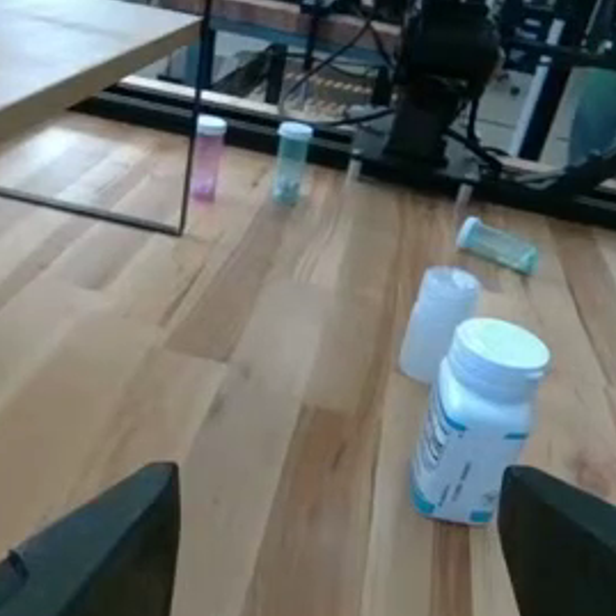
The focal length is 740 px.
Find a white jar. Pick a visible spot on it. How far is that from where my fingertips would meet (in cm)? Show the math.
Where the fingertips would meet: at (355, 502), depth ≈ 11.0 cm
White jar: at (477, 420), depth ≈ 30.1 cm
Ahead = object depth - fingertip depth = 30.1 - 11.0 = 19.1 cm
Right of the fingertips ≈ 6.7 cm
Down from the fingertips ≈ 0.0 cm
Total distance = √(ahead² + right² + down²) = √(19.1² + 6.7² + 0.0²) = 20.2 cm
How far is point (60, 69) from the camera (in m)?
0.293
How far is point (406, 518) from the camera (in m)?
0.332
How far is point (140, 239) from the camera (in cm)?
52.3
